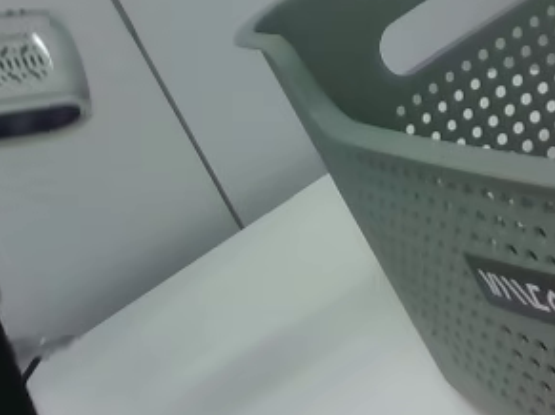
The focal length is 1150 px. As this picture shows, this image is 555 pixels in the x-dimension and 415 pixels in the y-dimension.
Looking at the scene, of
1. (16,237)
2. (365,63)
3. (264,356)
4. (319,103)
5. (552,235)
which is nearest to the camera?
(552,235)

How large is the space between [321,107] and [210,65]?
0.472m

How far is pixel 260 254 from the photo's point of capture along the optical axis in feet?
2.618

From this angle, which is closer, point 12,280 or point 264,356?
point 264,356

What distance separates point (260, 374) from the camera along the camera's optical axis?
2.114 feet

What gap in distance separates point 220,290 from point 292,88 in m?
0.344

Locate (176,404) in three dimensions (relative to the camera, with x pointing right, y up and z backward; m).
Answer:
(-0.058, -0.113, -0.661)

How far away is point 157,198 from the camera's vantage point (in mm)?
904

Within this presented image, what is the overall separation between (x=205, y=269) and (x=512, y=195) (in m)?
0.503

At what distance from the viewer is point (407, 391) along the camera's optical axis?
560 millimetres

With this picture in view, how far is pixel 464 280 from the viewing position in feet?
1.359

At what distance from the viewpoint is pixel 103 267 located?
898 mm

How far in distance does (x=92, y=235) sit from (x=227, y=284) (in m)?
0.160

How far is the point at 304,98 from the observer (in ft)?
1.440

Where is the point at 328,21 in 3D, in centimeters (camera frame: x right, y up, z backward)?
(2.3, 8.4, -52.2)

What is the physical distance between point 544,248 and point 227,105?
58.7cm

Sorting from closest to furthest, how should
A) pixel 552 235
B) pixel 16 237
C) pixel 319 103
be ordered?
pixel 552 235 < pixel 319 103 < pixel 16 237

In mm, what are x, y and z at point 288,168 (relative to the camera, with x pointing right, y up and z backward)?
(9, 32, -940)

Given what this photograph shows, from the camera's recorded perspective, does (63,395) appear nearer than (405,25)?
Yes

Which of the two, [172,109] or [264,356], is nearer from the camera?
[264,356]

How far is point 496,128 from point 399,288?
122mm

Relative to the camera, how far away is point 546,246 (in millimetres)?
340

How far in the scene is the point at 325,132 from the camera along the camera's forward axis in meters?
0.433
